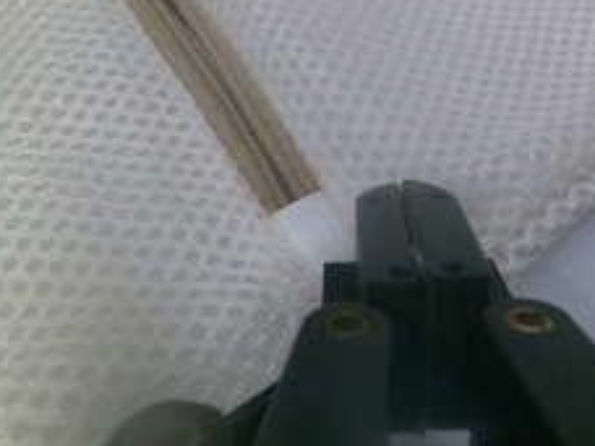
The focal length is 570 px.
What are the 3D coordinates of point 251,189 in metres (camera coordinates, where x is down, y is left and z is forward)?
(-0.006, 0.008, 0.102)

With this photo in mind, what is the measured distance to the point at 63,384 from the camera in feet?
0.29

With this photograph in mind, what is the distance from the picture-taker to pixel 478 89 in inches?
4.46

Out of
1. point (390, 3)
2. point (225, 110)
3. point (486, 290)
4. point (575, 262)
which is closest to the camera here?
point (486, 290)

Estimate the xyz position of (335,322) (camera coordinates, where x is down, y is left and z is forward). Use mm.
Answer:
(12, -5, 68)

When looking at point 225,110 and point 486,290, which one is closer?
point 486,290

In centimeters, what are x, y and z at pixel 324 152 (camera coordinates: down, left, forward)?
(-1.3, -0.5, 10.3)

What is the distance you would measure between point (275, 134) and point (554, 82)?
0.06 meters

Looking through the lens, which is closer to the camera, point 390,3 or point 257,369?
point 257,369

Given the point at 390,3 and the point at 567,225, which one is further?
the point at 390,3

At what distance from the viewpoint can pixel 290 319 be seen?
0.306 ft

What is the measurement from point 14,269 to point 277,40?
6.7 centimetres

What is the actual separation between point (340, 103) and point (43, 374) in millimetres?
67

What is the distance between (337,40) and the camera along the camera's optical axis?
0.12 m

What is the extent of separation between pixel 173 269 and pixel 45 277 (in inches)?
0.79

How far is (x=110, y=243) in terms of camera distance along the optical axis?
0.10m

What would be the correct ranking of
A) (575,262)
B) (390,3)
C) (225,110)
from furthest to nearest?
(390,3), (225,110), (575,262)

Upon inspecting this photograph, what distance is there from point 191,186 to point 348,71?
40 mm

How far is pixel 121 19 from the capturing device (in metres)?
0.14

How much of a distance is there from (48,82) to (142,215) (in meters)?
0.04

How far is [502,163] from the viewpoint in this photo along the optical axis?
0.318ft

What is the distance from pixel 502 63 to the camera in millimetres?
118

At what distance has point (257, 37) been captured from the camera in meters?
0.12
